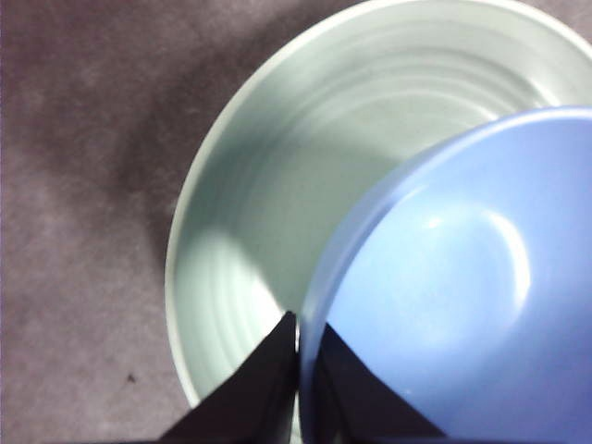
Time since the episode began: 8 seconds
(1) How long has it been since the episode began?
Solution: 8 seconds
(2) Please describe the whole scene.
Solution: A shiny blue bowl or cup is in the foreground, partly cut off by the edge of the photo. Behind it is a pale green round dish with faint rings, resting on a mottled brownish surface. Dark gripper parts show at the bottom edge.
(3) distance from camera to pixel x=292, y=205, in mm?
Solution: 162 mm
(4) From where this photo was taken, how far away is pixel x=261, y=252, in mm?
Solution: 161 mm
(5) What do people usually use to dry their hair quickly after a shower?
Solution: A hair dryer
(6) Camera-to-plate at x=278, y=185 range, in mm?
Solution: 158 mm
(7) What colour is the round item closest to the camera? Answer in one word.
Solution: Blue
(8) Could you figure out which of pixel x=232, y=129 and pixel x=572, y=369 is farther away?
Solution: pixel x=572, y=369
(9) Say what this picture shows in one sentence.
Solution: It shows a blue bowl or cup close to the camera, above a pale green dish on a mottled brown surface.
